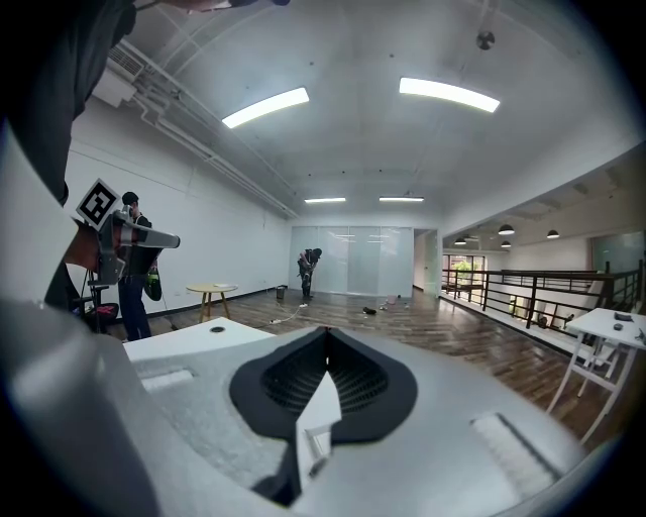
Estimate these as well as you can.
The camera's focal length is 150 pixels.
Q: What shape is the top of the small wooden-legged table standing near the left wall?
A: Round
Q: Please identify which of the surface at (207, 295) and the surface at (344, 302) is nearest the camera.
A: The surface at (207, 295).
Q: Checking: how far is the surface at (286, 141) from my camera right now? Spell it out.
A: Two hundred seventy-five centimetres.
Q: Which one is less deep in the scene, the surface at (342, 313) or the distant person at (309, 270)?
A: The surface at (342, 313).
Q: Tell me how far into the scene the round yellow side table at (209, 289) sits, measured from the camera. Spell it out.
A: One hundred twenty-four centimetres.
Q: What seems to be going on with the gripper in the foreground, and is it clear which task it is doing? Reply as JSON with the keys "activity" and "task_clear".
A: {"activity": "a white, pointed object is between the gripper's dark fingers", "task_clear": false}
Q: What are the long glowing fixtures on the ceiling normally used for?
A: Lighting the room
